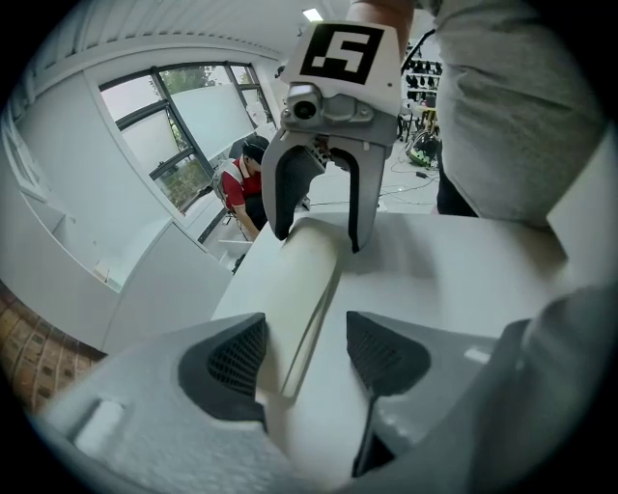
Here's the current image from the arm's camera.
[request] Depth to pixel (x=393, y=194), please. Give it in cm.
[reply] 126.4 centimeters from the camera.
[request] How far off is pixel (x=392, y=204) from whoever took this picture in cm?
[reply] I'd say 118.9 centimeters.
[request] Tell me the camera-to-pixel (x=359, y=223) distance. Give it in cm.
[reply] The depth is 12.6 centimeters.
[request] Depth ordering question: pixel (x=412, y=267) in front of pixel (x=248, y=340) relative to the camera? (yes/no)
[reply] no
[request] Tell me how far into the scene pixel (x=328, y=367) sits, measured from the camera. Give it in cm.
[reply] I'd say 9.0 centimeters.
